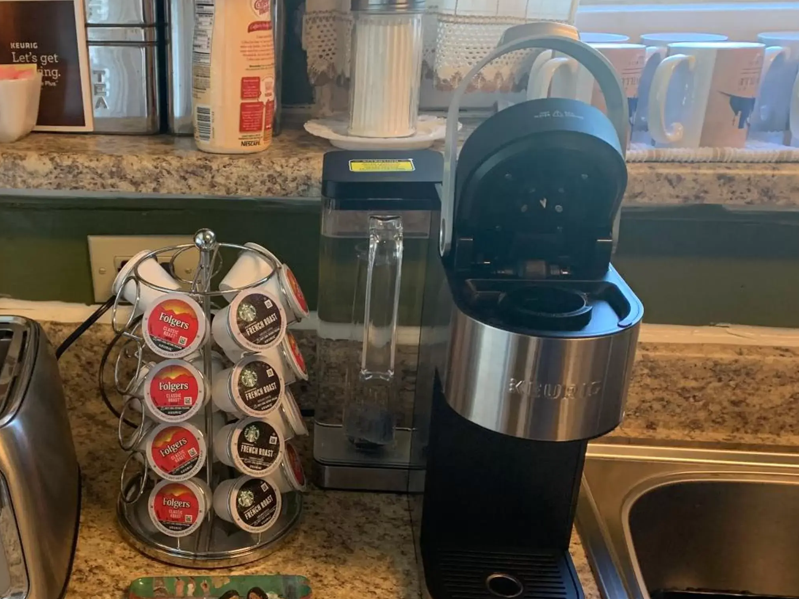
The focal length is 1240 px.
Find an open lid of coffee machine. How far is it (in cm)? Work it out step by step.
Pixel: (540, 207)
Edges: (536, 333), (547, 24)
Apparent size = √((547 - 536)² + (333 - 24)²) = 309 px
Physical size ≈ 22.2 cm
Depth = focal length · physical size / apparent size = 1240 · 22.2 / 309 = 89.1 cm
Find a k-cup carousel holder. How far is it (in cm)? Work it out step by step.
Pixel: (141, 424)
Edges: (167, 246), (200, 567)
Apparent size = √((200 - 167)² + (567 - 246)²) = 323 px
Physical size ≈ 27.7 cm
Depth = focal length · physical size / apparent size = 1240 · 27.7 / 323 = 106.3 cm
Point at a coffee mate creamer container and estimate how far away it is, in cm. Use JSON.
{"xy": [232, 43], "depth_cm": 107.6}
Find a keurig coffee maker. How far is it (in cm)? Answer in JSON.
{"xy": [521, 361], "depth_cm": 84.5}
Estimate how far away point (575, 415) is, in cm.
85.5
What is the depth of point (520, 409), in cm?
85.9
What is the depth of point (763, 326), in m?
1.21
